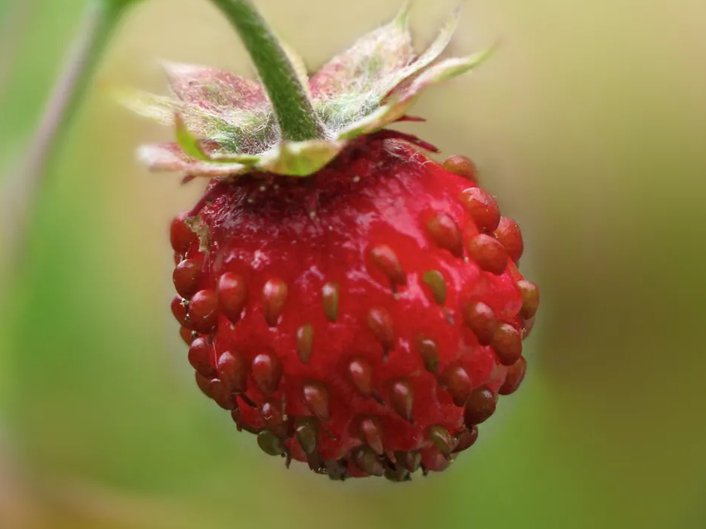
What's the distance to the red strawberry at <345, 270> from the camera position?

1.8 inches

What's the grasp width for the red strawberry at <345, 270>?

0.4 inches

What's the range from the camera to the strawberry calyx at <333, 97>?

1.9 inches

